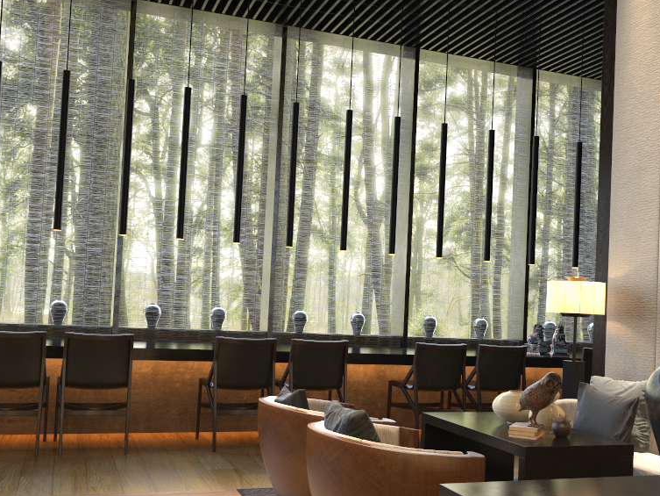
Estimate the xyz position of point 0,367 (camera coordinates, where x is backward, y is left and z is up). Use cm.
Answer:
(-525, 221, -80)

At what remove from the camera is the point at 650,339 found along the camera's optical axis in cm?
479

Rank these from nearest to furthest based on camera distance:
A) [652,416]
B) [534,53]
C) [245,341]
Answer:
[652,416], [245,341], [534,53]

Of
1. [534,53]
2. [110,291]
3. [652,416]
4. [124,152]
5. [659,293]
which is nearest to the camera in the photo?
[652,416]

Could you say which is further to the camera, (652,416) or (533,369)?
(533,369)

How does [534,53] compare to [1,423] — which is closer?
[1,423]

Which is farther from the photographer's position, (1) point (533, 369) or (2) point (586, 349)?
(1) point (533, 369)

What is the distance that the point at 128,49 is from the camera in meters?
7.56

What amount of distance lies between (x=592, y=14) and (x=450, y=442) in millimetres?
4819

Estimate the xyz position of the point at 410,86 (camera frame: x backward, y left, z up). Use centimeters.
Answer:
(-856, -89, 177)

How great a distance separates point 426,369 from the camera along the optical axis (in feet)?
20.5

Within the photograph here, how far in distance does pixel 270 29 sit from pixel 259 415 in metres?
5.35

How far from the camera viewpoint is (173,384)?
6338 millimetres

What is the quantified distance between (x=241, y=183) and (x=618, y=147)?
305 cm

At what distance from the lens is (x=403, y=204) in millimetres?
8457

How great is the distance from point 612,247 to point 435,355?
1714 millimetres

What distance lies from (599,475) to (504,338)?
5.43 m

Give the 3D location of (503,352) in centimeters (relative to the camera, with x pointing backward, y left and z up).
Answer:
(-641, -145, -87)

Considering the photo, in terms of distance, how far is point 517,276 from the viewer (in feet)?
29.1

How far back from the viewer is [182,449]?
18.4ft

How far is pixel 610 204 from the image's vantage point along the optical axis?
5.27 meters

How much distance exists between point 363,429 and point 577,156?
562 centimetres

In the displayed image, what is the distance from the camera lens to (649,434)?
14.1 feet
